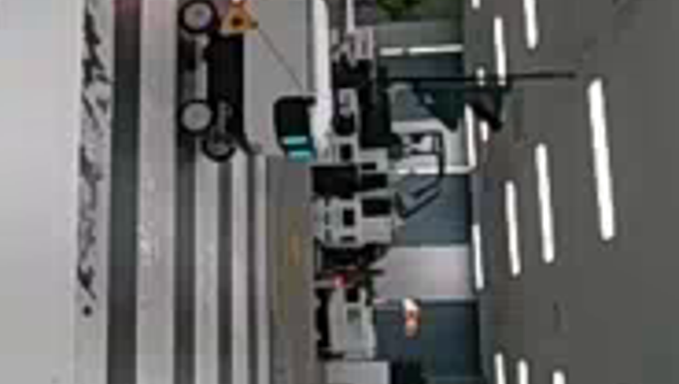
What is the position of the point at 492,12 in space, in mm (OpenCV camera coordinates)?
(2153, -2576, 11724)

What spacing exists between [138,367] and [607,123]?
4575 millimetres

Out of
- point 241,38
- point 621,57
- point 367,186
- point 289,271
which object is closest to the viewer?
point 241,38

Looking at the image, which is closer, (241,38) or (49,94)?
(49,94)

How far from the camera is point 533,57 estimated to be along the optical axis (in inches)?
354.18

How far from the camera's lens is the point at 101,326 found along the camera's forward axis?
8.784 feet

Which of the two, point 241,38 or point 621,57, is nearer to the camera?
point 241,38

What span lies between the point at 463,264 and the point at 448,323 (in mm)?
978

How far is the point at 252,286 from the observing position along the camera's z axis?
18.426 feet

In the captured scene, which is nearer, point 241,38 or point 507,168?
point 241,38

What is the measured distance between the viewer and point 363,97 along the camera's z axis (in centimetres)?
944.0

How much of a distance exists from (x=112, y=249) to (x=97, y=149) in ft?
1.213

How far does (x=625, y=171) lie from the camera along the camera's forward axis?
19.637 feet

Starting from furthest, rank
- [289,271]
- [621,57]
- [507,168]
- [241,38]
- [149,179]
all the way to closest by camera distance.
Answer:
[507,168] > [289,271] > [621,57] > [241,38] > [149,179]

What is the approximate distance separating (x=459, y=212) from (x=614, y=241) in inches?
276.91

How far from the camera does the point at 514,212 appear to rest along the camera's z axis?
10621 mm

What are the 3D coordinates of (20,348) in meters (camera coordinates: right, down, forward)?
(-0.209, 0.103, 0.506)

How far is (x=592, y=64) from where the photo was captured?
6.738 m

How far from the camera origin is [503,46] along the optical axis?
1096.6 cm

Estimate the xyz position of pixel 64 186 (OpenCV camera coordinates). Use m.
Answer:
(-0.207, -0.004, 0.584)

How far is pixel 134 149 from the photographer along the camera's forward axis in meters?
3.114

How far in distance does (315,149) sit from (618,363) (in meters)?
3.618

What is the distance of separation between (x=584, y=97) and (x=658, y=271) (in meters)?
2.134
